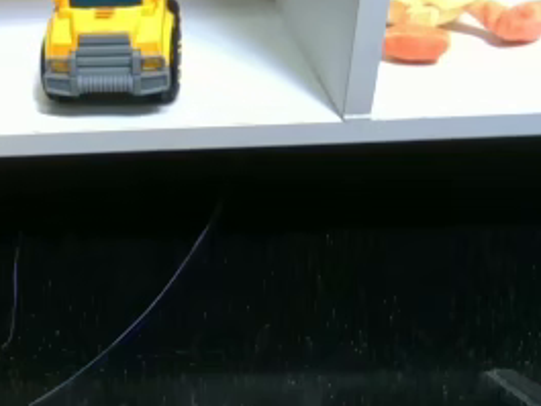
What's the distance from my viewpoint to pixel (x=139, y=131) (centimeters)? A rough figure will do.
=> 29 cm.
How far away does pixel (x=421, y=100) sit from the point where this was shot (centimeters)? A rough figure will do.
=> Estimated at 33 cm.
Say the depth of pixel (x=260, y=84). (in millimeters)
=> Roughly 336 mm.
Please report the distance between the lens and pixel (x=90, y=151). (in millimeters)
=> Around 293 mm.
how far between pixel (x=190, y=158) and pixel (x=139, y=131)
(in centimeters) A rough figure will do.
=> Straight line: 17 cm.
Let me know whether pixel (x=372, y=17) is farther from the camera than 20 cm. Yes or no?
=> Yes.
